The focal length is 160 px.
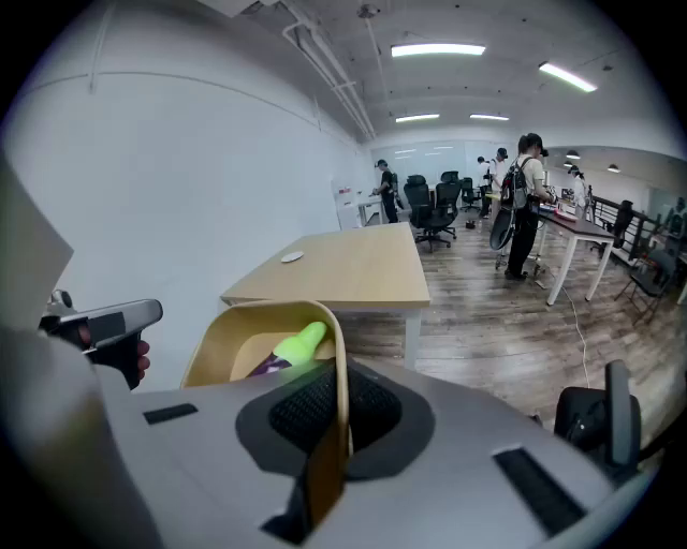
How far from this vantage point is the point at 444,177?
2.02m

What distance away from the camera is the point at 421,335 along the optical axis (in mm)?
1134

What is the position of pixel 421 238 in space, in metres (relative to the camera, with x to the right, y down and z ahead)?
(1.372, -0.679, 2.648)

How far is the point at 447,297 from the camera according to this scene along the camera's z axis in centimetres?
141.1

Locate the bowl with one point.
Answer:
(252, 312)

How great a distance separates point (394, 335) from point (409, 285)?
0.84 meters

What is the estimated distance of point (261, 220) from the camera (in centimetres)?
107.7

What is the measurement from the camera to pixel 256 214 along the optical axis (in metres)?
1.03

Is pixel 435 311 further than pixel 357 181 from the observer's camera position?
No

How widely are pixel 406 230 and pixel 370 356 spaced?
91.6cm

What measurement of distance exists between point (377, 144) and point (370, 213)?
2.09 m

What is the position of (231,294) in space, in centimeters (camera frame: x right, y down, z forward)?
(-59.2, 9.1, 75.8)

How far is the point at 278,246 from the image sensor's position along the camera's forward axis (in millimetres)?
1249

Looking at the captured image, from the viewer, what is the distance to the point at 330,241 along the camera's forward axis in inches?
45.33

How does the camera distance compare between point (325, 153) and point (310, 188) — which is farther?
point (325, 153)

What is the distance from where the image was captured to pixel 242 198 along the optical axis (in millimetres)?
908

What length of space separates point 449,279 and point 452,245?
1.10 m

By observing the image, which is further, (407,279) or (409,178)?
(409,178)
